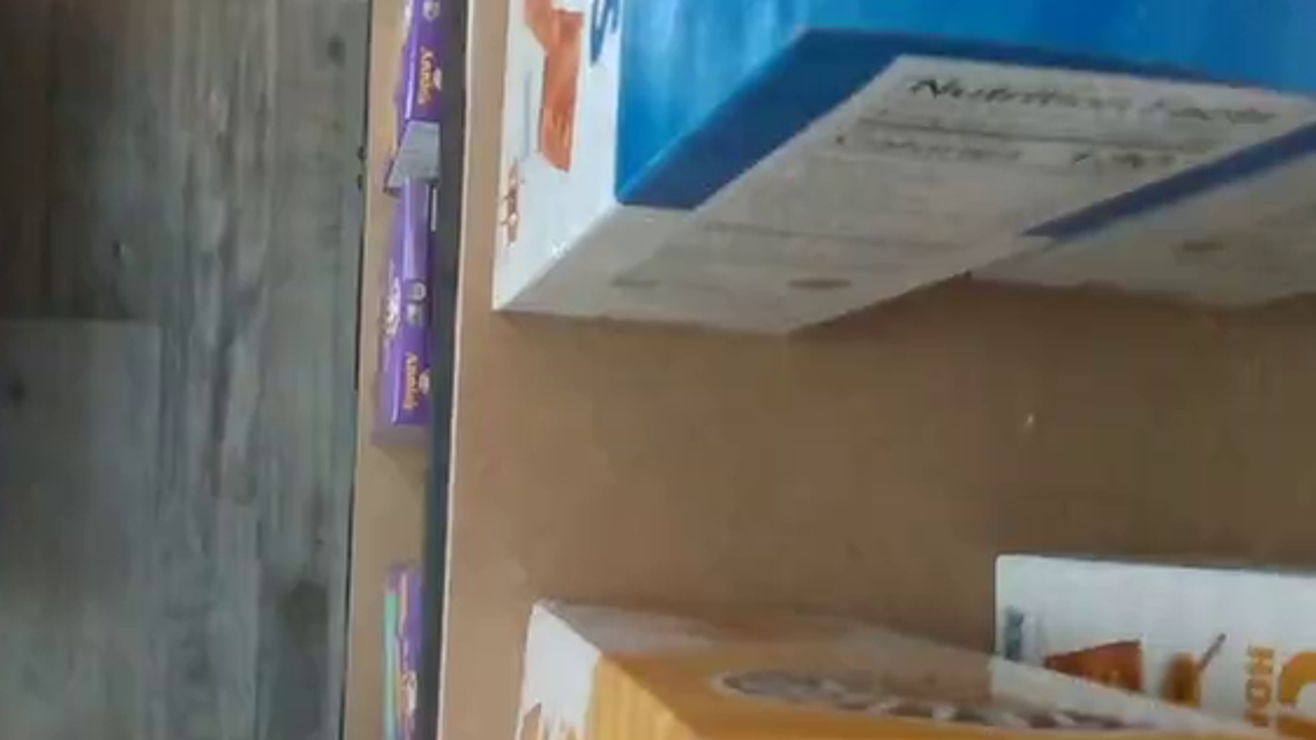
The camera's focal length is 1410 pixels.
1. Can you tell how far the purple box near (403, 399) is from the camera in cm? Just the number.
77.9
